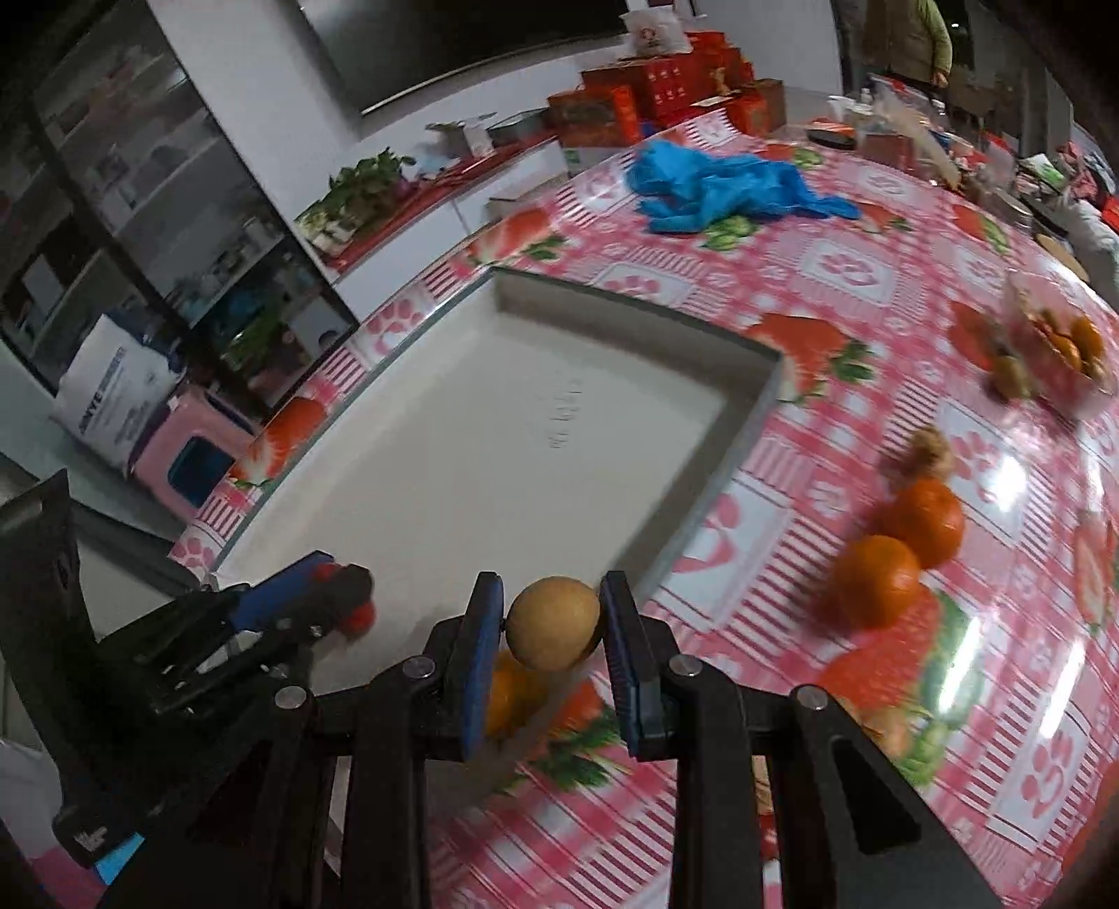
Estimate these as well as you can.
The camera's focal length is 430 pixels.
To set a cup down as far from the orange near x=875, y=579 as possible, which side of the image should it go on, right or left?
Left.
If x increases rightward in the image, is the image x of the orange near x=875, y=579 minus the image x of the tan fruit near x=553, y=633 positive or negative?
Positive.
